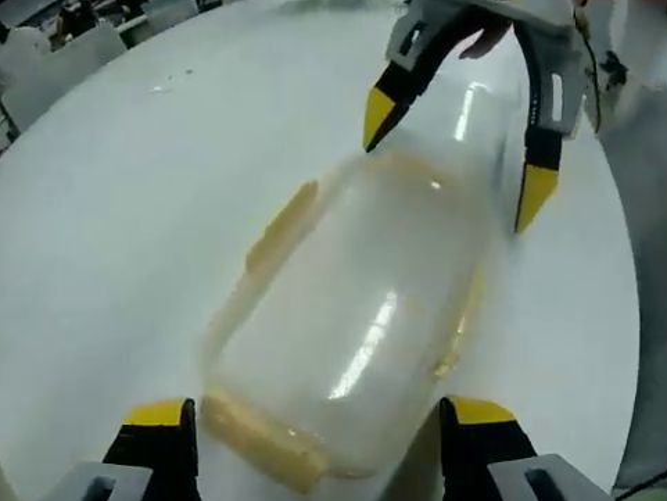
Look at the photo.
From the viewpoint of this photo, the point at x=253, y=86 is 0.29 m away.
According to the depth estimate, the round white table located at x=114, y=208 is 0.19 m from the camera.
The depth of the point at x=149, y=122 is 0.27 m.
